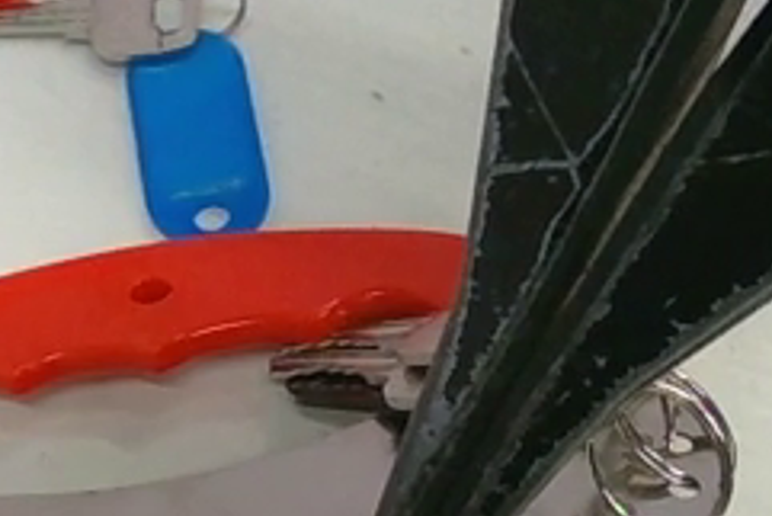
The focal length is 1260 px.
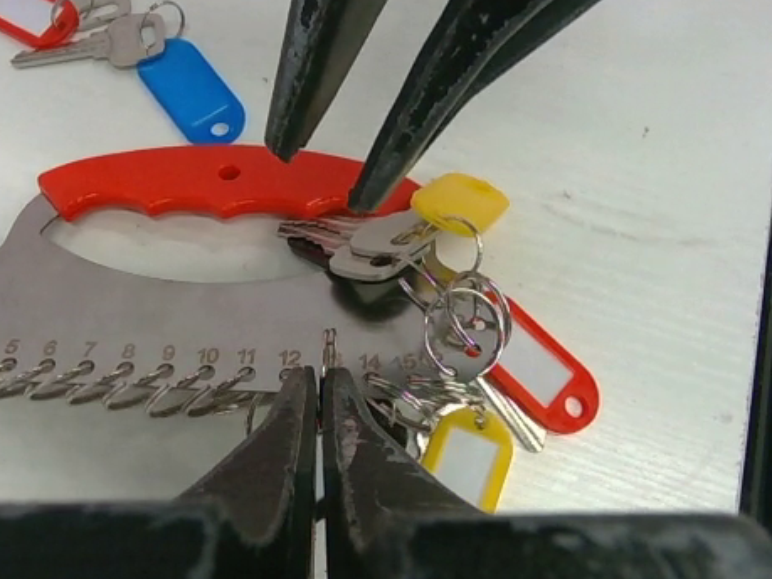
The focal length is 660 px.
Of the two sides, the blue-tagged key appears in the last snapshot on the left.
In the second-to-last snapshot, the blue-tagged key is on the left.
